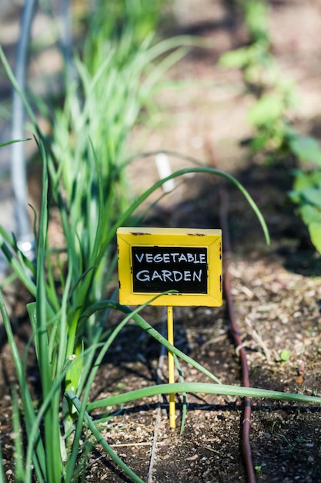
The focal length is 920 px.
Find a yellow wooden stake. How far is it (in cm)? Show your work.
Position in the image: (170, 363)
Opposite edges: (170, 307), (173, 427)
Span in the image = sqrt((173 - 170)^2 + (427 - 307)^2) = 120 px
Physical span: about 11.9 cm
Depth = focal length * physical span / span in the image = 920 * 11.9 / 120 = 91.2 cm
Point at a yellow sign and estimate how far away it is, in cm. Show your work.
Position in the image: (170, 266)
Opposite edges: (118, 261), (221, 271)
Span in the image = sqrt((221 - 118)^2 + (271 - 261)^2) = 103 px
Physical span: about 9.9 cm
Depth = focal length * physical span / span in the image = 920 * 9.9 / 103 = 88.4 cm
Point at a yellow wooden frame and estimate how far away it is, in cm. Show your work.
Position in the image: (170, 241)
Opposite edges: (118, 258), (221, 269)
Span in the image = sqrt((221 - 118)^2 + (269 - 258)^2) = 104 px
Physical span: about 9.9 cm
Depth = focal length * physical span / span in the image = 920 * 9.9 / 104 = 87.6 cm
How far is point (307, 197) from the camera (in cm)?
115.1
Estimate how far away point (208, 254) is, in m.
0.877
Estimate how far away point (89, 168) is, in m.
1.116
